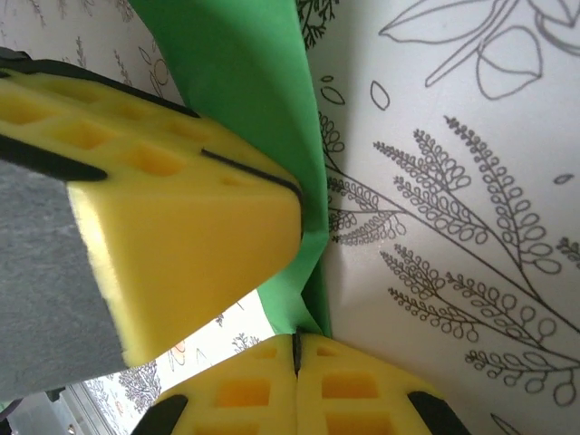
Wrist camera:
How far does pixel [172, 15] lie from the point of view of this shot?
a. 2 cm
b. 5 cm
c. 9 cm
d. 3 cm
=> c
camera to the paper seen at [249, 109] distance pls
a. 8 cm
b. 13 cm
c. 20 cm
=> a
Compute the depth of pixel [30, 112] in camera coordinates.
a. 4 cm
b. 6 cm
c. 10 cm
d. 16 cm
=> b
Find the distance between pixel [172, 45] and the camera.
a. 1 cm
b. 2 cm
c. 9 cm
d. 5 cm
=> c
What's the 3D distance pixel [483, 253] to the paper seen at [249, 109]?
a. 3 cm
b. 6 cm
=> b
